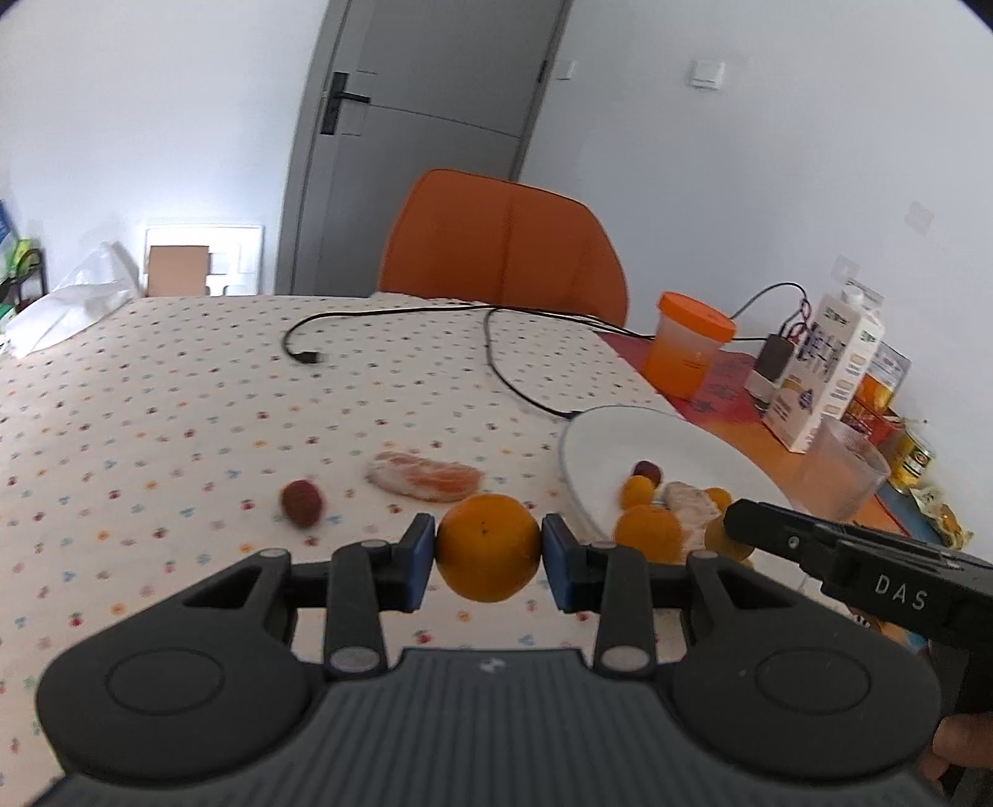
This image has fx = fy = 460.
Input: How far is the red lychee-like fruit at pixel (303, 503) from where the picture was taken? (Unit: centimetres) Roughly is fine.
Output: That's 23 centimetres.
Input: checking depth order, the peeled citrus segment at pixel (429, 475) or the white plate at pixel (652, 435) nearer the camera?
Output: The peeled citrus segment is nearer the lens.
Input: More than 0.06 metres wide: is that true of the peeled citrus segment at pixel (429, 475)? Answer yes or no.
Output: No
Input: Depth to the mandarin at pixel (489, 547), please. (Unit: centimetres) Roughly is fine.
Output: Around 13 centimetres.
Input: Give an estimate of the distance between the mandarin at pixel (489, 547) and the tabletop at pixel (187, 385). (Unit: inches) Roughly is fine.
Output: It comes to 12 inches.
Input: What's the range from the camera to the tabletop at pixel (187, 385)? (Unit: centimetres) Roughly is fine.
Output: The depth is 31 centimetres.
